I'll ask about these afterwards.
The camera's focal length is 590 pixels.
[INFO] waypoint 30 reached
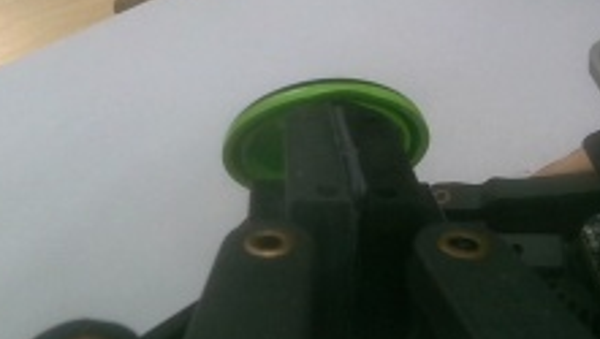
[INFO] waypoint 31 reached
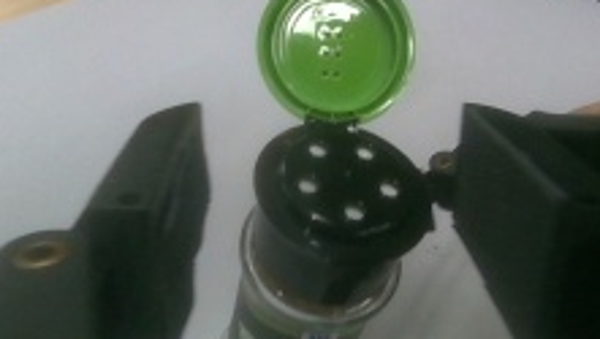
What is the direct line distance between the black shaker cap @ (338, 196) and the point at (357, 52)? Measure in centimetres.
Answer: 4.5 cm
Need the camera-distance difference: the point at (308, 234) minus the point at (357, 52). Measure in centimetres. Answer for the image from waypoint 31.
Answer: -2.8 cm
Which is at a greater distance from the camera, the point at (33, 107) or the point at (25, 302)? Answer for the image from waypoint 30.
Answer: the point at (33, 107)
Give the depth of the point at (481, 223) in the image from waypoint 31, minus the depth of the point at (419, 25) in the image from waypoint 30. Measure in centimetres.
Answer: -27.9 cm
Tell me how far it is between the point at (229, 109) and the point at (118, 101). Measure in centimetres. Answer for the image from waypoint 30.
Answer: 5.7 cm
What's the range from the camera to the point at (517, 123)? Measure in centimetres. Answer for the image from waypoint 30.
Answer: 32.3 cm
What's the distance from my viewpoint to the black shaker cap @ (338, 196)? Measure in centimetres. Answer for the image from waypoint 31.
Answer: 12.7 cm
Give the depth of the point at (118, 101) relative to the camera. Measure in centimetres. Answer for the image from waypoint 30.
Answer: 29.6 cm
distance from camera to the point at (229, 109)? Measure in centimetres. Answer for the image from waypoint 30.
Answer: 30.3 cm
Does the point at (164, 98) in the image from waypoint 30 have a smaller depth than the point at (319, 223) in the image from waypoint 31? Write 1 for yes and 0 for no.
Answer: 0
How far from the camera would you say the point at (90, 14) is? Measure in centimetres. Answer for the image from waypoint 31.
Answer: 32.4 cm
